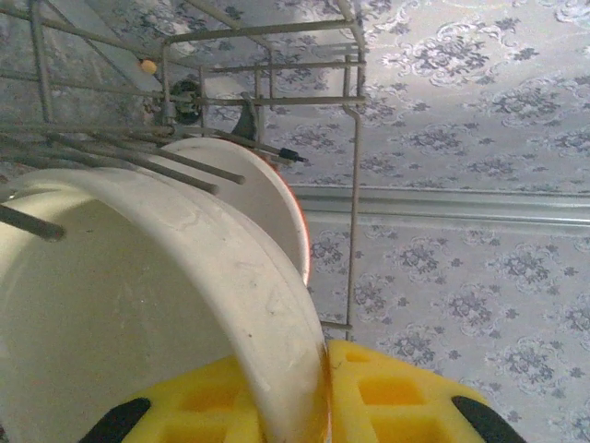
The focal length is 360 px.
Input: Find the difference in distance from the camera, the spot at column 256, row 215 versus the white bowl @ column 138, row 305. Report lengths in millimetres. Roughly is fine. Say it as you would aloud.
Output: fifty-seven millimetres
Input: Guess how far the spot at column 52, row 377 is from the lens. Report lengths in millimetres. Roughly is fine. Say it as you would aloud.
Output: one hundred eighteen millimetres
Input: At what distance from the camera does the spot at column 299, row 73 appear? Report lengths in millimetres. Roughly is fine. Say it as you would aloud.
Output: two hundred ninety-five millimetres
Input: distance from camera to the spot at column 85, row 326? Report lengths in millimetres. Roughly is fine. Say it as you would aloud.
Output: one hundred twenty-one millimetres
